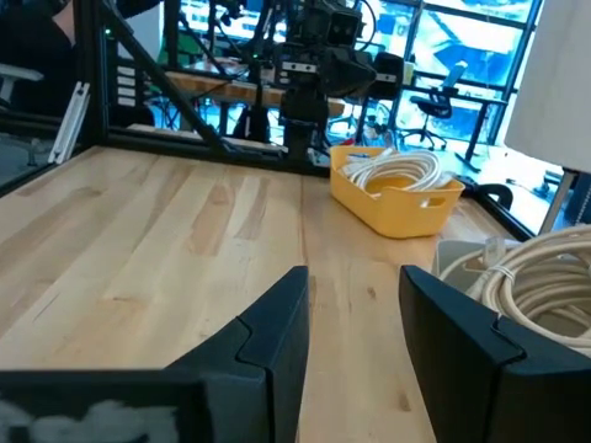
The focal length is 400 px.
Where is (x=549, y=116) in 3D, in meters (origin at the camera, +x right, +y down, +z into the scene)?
(0.240, -0.099, 0.357)

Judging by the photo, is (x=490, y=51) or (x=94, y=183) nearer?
(x=94, y=183)

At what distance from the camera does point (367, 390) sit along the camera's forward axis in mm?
306

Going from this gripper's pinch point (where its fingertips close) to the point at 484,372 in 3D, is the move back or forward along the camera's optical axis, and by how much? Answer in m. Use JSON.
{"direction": "back", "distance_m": 0.042}

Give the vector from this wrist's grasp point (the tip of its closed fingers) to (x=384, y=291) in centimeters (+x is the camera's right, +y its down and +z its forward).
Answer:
(8.1, 5.9, 32.9)

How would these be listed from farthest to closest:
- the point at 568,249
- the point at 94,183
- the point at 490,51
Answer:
the point at 490,51 → the point at 94,183 → the point at 568,249

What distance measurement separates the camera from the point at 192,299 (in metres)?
0.382

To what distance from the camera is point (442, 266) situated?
0.390 meters

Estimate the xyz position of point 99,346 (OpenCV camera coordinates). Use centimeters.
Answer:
(-14.9, 9.5, 31.5)

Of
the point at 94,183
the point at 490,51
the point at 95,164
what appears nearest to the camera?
the point at 94,183

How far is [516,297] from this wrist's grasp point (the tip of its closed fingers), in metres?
0.277

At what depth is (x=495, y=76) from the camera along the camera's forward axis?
410.9cm

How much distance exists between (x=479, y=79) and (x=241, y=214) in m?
4.401

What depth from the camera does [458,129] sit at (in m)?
4.295

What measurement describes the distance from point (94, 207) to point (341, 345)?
0.364m

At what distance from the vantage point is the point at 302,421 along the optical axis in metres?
0.275

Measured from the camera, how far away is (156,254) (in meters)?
0.444

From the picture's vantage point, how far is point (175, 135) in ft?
2.613

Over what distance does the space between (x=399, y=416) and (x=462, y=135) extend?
4533mm

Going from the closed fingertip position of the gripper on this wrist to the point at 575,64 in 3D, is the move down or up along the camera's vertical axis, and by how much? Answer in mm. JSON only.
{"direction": "up", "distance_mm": 157}

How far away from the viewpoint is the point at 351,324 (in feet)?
1.235

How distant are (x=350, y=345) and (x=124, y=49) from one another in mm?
615

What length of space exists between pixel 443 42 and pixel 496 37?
0.542 metres

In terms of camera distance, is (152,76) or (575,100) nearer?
(575,100)

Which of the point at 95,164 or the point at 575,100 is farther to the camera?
the point at 95,164

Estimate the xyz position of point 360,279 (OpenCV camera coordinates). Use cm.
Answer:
(7.4, 6.6, 45.2)

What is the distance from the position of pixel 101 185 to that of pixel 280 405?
590mm
